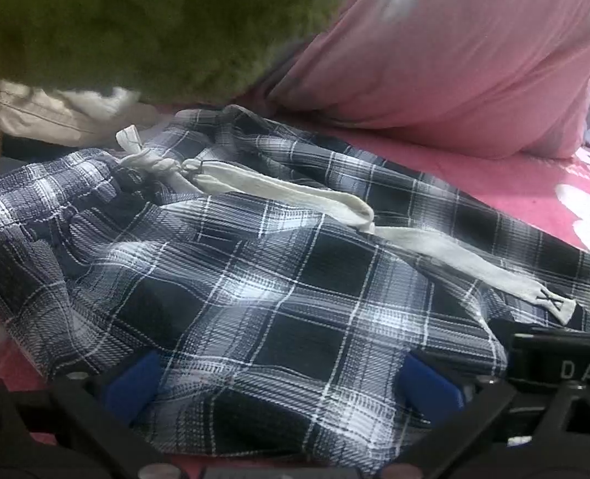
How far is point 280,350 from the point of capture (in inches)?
5.64

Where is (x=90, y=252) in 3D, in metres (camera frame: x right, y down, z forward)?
(-0.096, 0.005, 0.176)

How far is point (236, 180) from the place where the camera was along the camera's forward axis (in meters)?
0.257

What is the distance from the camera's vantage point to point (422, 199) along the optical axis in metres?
0.292

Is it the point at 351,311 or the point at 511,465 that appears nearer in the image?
the point at 511,465

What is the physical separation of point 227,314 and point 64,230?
9.5 centimetres

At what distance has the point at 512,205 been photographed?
353 millimetres

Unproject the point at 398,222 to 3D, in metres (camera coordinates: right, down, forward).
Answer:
(0.072, -0.012, 0.280)

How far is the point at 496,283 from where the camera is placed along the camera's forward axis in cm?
22.5

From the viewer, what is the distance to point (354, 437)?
0.380ft

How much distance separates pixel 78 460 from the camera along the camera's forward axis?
0.183ft

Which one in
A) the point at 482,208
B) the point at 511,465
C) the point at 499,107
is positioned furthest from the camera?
the point at 499,107

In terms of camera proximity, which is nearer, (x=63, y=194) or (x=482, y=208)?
(x=63, y=194)

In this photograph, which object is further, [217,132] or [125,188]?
[217,132]

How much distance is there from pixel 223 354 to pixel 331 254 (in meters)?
0.077

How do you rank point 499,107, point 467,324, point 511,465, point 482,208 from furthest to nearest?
1. point 499,107
2. point 482,208
3. point 467,324
4. point 511,465

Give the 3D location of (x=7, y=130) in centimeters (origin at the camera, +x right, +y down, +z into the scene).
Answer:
(-20.7, -8.3, 23.8)

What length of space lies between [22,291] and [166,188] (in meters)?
0.118

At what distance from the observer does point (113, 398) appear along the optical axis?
0.096 meters

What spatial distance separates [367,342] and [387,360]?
0.011m

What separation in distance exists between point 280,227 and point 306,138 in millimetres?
192

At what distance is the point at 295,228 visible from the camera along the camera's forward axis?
0.685 feet

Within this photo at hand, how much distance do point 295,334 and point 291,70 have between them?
27.9 centimetres
